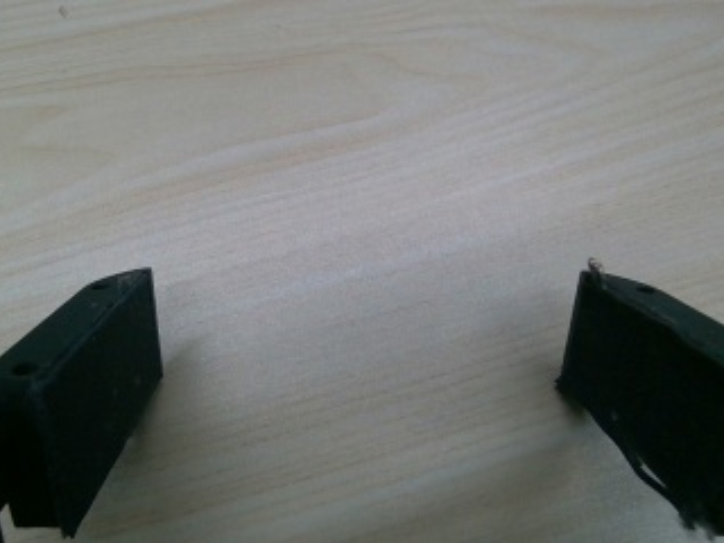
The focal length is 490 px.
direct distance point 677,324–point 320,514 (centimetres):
7
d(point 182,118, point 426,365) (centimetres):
10
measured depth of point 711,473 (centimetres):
7
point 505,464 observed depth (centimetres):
10
